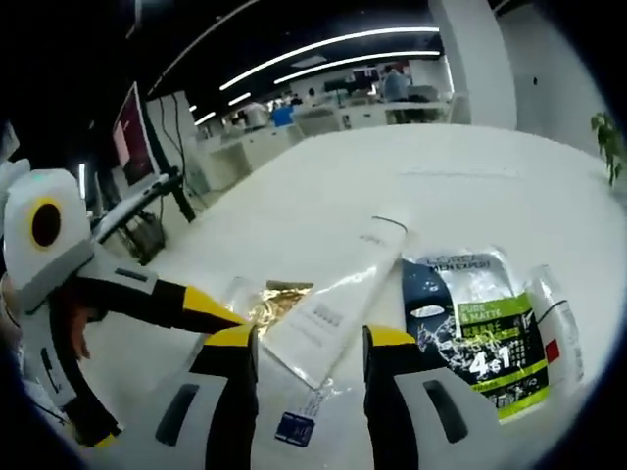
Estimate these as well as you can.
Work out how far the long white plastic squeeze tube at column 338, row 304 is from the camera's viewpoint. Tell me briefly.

Close to 15 cm.

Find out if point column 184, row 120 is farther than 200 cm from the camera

yes

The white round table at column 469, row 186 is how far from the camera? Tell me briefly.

About 25 cm.

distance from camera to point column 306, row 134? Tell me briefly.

Somewhere near 181 cm.

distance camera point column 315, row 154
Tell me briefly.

About 60 cm.

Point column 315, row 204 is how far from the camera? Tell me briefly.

Estimated at 33 cm.

